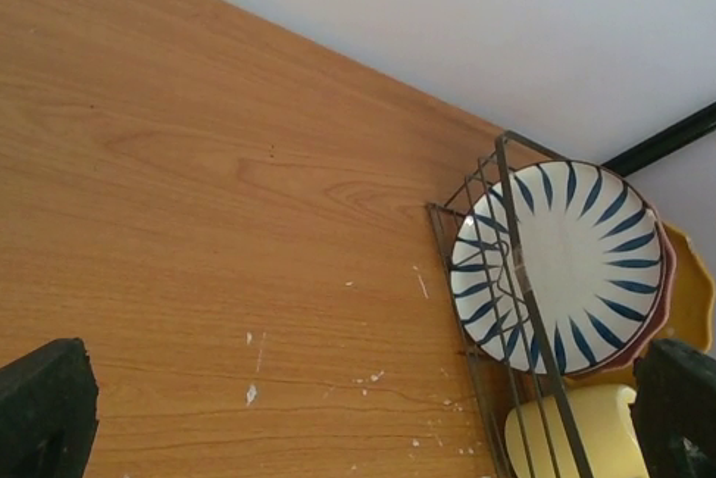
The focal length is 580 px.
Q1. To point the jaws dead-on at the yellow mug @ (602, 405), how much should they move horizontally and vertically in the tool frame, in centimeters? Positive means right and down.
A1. 18.9, 29.1

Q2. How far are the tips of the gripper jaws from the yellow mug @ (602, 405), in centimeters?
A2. 43.3

